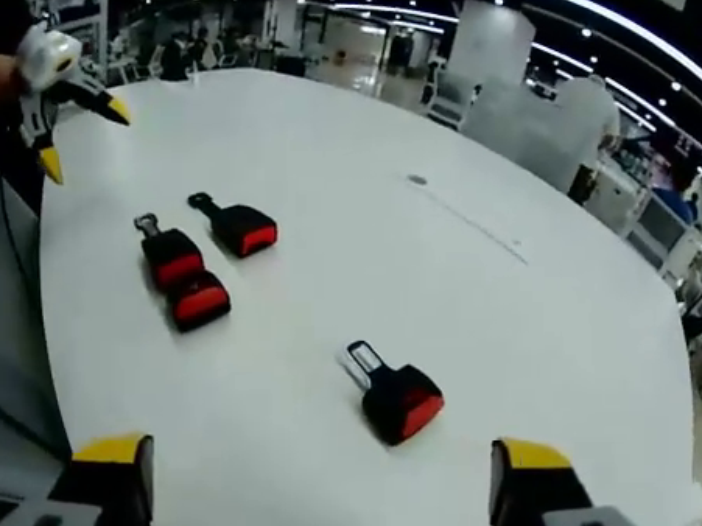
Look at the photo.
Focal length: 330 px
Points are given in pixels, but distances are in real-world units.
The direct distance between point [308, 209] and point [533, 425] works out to 369 millimetres.
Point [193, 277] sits 257 millimetres from the camera.
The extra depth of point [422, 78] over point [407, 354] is 4274 millimetres.
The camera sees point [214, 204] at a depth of 391 millimetres.
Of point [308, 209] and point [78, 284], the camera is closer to point [78, 284].
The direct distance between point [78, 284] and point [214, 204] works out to 196 millimetres.
